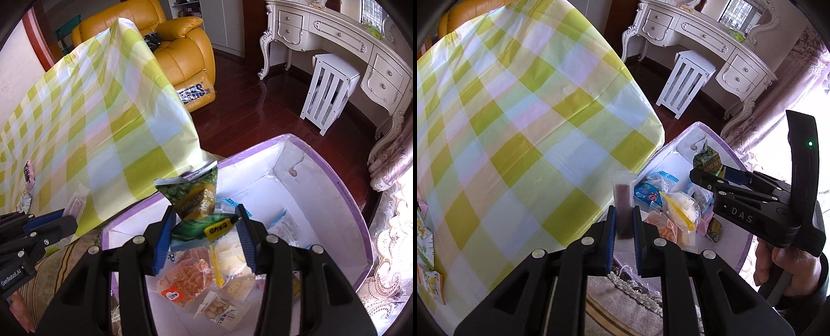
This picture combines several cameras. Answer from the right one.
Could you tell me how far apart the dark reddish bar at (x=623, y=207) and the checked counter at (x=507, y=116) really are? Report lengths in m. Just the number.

0.210

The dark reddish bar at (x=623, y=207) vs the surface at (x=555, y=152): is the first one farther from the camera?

nope

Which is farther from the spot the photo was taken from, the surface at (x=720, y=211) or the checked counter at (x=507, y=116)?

checked counter at (x=507, y=116)

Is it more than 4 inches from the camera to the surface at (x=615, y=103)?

yep

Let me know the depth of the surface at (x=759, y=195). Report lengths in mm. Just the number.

102

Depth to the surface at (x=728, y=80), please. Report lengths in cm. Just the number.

81.8

